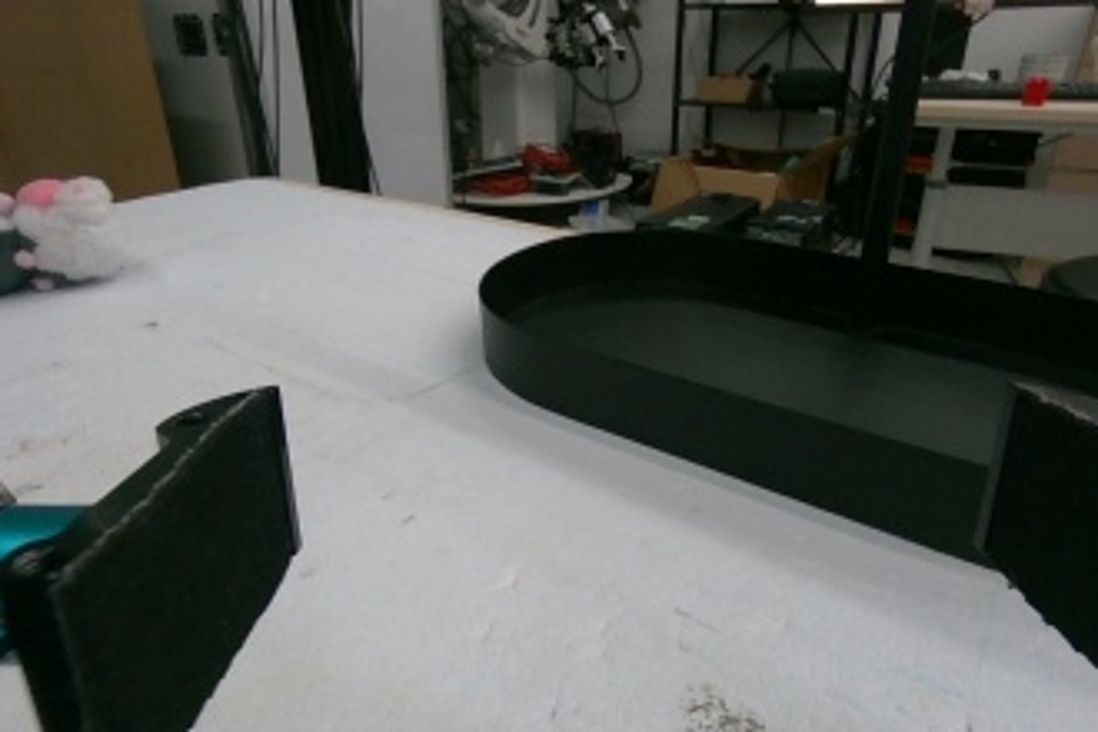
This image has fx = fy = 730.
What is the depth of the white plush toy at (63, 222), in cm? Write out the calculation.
Physical size ~ 5.5 cm
Edge pixels: (55, 180), (75, 281)
Size in pixels = sqrt((75 - 55)**2 + (281 - 180)**2) = 103 px
Distance from the camera = focal length * physical size / size in pixels = 730 * 5.5 / 103 = 39.0 cm
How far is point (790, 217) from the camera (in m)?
1.754
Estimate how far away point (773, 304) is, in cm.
35.5
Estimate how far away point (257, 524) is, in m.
0.083
